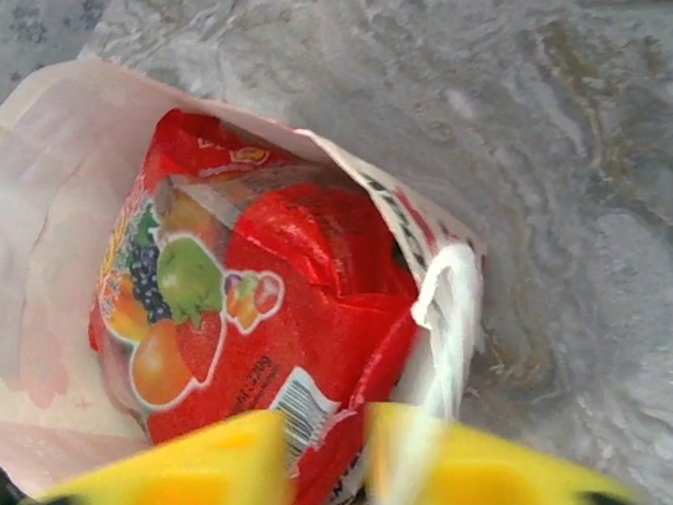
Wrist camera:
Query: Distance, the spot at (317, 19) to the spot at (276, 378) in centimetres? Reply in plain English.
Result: Somewhere around 40.5cm.
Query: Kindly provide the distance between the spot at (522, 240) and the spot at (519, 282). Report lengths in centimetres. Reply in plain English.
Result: Roughly 3.0cm.
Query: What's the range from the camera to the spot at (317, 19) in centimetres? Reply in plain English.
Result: I'd estimate 51.6cm.
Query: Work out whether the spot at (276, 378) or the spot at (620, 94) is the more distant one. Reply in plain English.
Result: It would be the spot at (620, 94).
